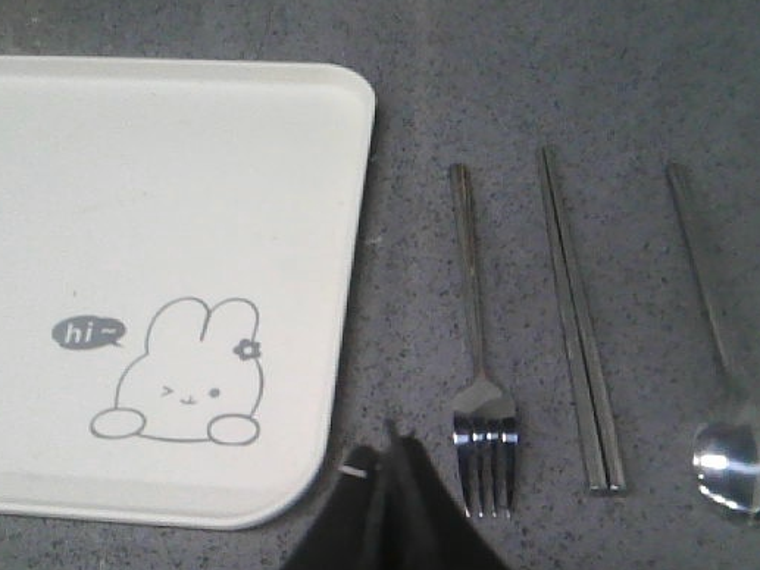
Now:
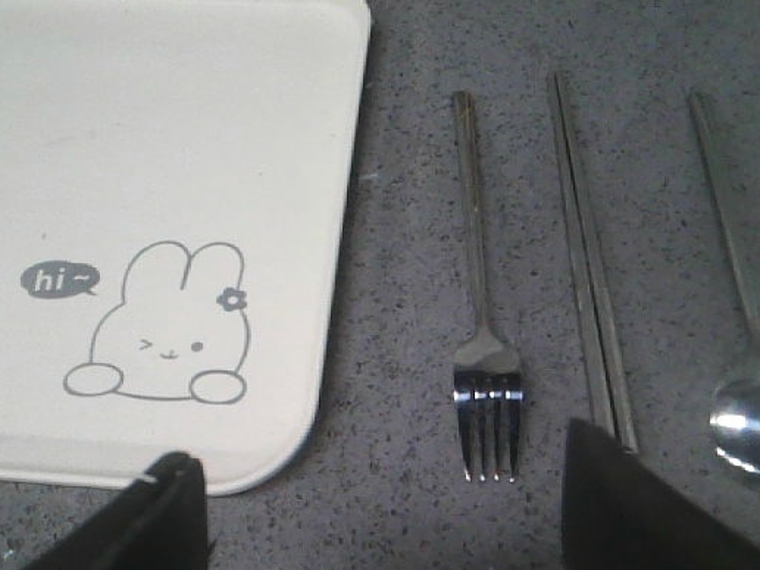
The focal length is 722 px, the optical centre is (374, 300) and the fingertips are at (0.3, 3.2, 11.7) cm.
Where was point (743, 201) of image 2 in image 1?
[718, 261]
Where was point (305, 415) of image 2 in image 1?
[314, 456]
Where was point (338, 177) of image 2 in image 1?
[346, 239]
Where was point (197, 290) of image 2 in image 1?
[215, 341]
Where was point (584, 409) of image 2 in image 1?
[575, 449]
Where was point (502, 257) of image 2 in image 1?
[497, 311]
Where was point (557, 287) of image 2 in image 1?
[549, 337]
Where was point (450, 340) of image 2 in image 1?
[450, 386]
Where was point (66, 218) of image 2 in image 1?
[95, 277]
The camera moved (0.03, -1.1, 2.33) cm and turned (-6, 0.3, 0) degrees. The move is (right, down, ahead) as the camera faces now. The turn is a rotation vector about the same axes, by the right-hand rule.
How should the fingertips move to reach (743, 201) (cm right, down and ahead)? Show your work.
Match in image 1: (718, 261)
Lens distortion: small
Corrected for the turn = (718, 261) rotated by (6, -0.3, 0) degrees = (717, 185)
Parallax in x = 717 - 743 = -26 px
Pixels from centre = 717 - 374 = 343 px
Depth = (focal length * move right - pixels from centre * move ahead) / parallax = (722 * 0.03 - 343 * 2.33) / (-26) = (21.66 - 799.19) / (-26) = -777.53 / (-26) = 29.9 cm
Right of the camera: about 15.1 cm
Down from the camera: about -4.0 cm
Offset = (right, down, depth) - fingertips = (15.1, -4.0, 29.9) - (0.3, 3.2, 11.7) = (14.8, -7.2, 18.2) cm
Between the fingers? no
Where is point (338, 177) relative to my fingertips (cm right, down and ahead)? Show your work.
Match in image 1: (346, 239)
Lens distortion: small
Corrected for the turn = (346, 239) rotated by (6, -0.3, 0) degrees = (342, 162)
Parallax in y = 162 - 177 = -15 px
Pixels from centre = 162 - 300 = -138 px
Depth = (focal length * move down - pixels from centre * move ahead) / parallax = (722 * (-1.1) - (-138) * 2.33) / (-15) = (-794.2 - (-321.54)) / (-15) = -472.66 / (-15) = 31.5 cm
Right of the camera = (x - centre x) * depth / focal length = (338 - 374) * 31.5 / 722 = -1.6 cm
Down from the camera = (y - centre y) * depth / focal length = (177 - 300) * 31.5 / 722 = -5.4 cm
Offset = (right, down, depth) - fingertips = (-1.6, -5.4, 31.5) - (0.3, 3.2, 11.7) = (-1.9, -8.6, 19.8) cm
Between the fingers? no
